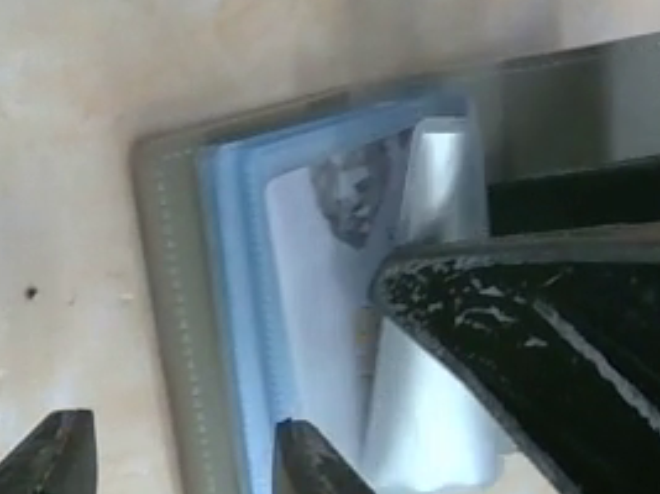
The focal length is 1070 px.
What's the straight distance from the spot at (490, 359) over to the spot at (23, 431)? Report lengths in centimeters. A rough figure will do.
approximately 9 cm
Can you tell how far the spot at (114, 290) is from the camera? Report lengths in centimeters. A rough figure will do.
approximately 21 cm
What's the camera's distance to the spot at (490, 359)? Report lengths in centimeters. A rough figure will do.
approximately 22 cm
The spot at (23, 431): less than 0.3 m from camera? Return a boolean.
true
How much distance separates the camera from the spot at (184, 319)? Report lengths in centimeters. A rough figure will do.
approximately 22 cm
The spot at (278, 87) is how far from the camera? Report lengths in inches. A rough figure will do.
approximately 9 in
